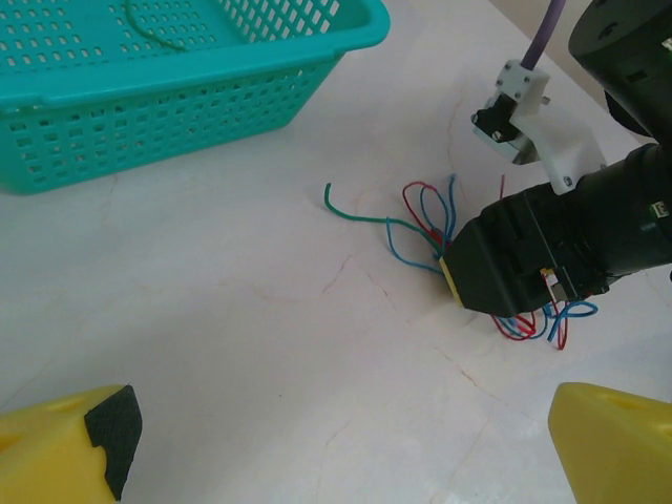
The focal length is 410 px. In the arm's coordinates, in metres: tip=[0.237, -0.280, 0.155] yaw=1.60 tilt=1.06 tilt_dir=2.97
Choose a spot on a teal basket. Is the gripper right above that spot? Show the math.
Teal basket: pixel (112, 86)
Where the gripper would land: (250, 466)
Error right in the image ≈ -0.084 m
Error up in the image ≈ 0.122 m
Image right, in the arm's axes = (cos(yaw), sin(yaw)) = (cos(1.60), sin(1.60)) = (-0.029, 1.000)
Image up, in the arm's axes = (-sin(yaw), cos(yaw)) = (-1.000, -0.029)
Move = error right × image right + error up × image up = -0.084 × (-0.029, 1.000) + 0.122 × (-1.000, -0.029) = (-0.120, -0.088) m
New position = tip + move = (0.237, -0.280) + (-0.120, -0.088) = (0.117, -0.368) m
Distance to move = √((-0.120)² + (-0.088)²) = 0.149 m
Lined up (within 0.02 m)? 0.149 ≥ 0.02, so no
